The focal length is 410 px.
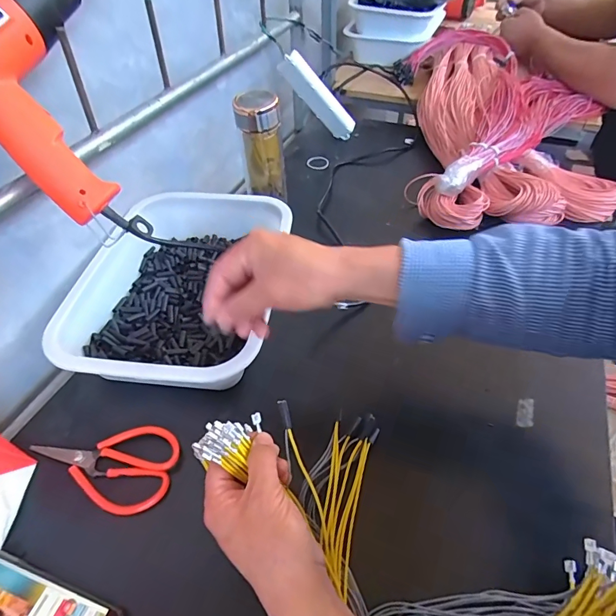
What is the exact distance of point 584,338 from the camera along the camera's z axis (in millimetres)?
334

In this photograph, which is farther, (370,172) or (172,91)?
(370,172)

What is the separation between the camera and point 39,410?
477 mm

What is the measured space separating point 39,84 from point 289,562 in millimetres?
525

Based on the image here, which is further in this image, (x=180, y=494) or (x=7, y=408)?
(x=7, y=408)

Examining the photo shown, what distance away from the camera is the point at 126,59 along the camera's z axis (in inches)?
21.38

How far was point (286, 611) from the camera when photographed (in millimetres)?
270

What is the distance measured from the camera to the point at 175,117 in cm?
63.7

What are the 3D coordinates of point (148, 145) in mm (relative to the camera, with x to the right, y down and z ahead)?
(-238, -243, 610)

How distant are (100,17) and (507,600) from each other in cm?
73.4

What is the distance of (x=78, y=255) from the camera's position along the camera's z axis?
542 millimetres

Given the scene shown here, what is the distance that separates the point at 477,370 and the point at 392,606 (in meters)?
0.259

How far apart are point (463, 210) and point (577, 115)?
16.53 inches

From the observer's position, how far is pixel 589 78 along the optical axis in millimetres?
881

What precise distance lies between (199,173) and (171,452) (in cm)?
50.3

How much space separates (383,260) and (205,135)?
520 millimetres

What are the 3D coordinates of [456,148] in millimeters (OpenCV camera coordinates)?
(280, -300, 767)

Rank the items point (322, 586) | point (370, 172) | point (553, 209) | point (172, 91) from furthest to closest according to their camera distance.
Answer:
point (370, 172) > point (553, 209) > point (172, 91) > point (322, 586)

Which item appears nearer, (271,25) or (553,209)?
(553,209)

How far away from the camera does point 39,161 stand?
1.210ft

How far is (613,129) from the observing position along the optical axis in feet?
2.908

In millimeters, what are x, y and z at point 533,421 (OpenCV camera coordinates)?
(245, 124, 443)

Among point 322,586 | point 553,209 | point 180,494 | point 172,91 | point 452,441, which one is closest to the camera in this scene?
point 322,586
